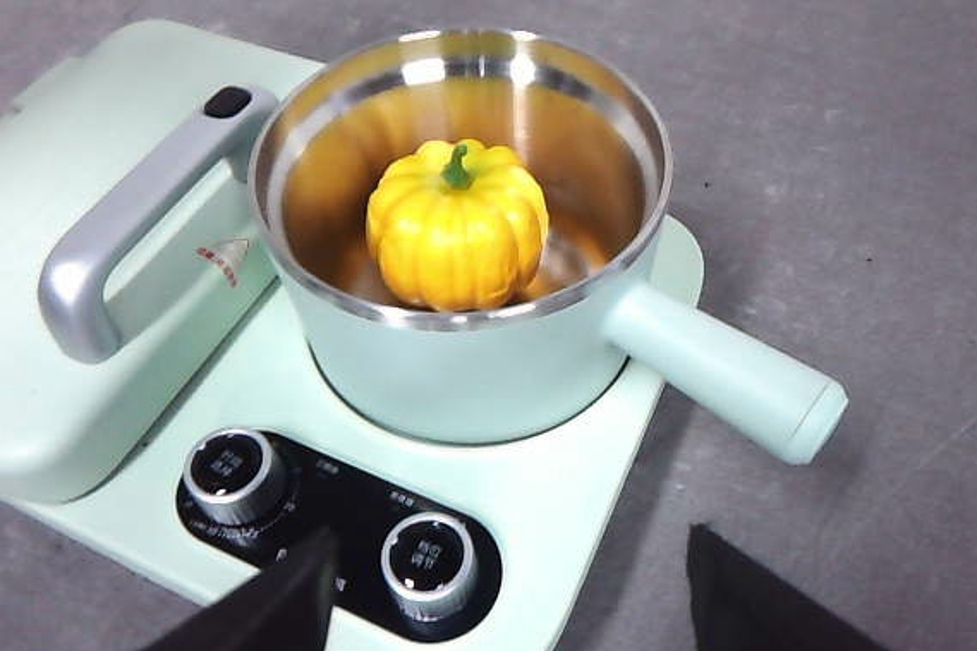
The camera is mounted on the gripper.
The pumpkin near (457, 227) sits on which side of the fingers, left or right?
Left.
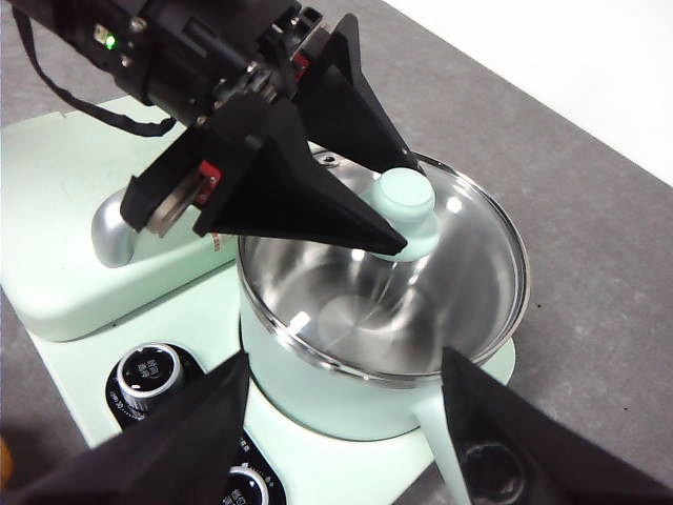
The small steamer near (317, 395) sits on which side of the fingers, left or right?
Left.
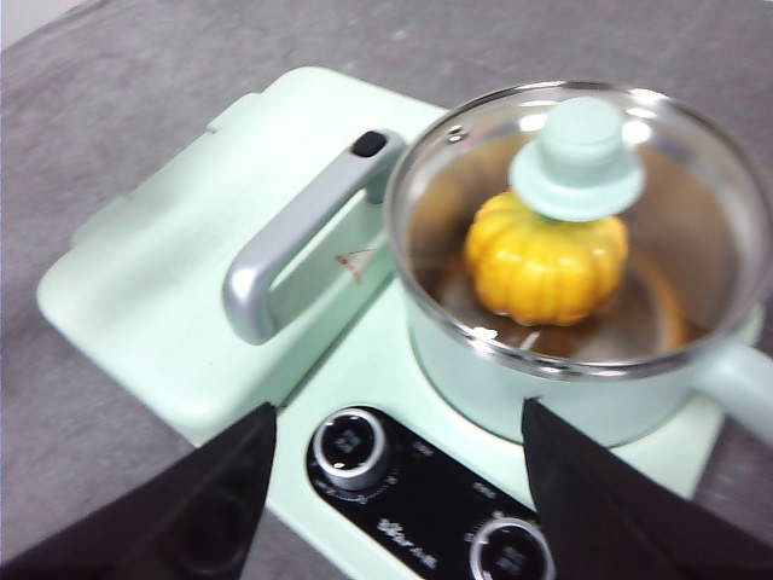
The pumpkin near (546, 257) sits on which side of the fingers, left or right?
Right.
